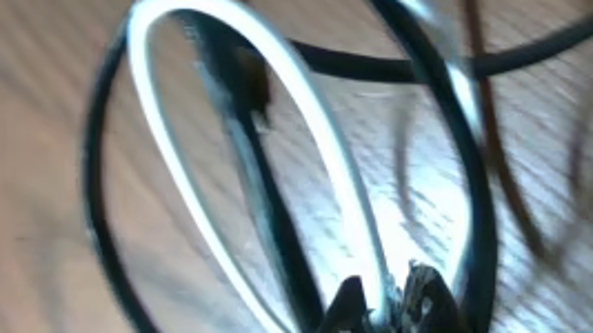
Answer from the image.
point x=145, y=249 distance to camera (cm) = 23.7
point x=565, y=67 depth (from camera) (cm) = 16.0
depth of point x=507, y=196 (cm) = 17.1
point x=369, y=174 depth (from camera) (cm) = 19.1
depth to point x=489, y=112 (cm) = 17.1
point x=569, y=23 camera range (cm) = 15.9
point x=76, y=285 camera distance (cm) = 25.6
